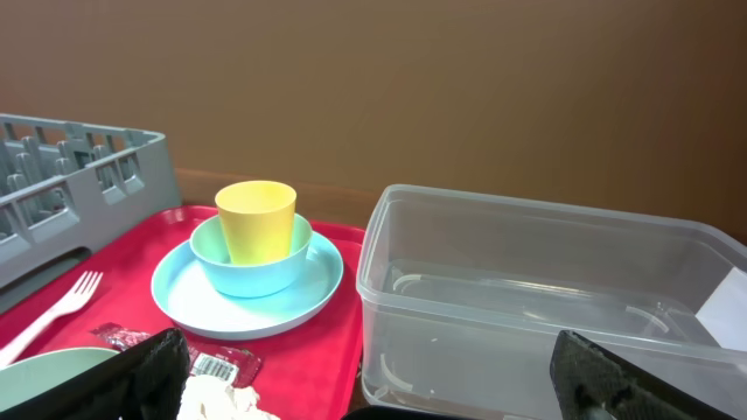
Is it true or false that the red wrapper seen at (231, 363) lies on the side of the white fork seen at (74, 301) opposite the left? -> True.
Suppose this picture is shown in a mirrored, selfie-style preview. Does the red wrapper seen at (231, 363) appear on the right or left side of the white fork seen at (74, 301)? -> Left.
Is the green bowl seen at (40, 372) neither left of the centre nor in the exact middle of the photo? -> No.
Facing the same way as the lens, would the green bowl seen at (40, 372) be off to your left or right? -> Left.
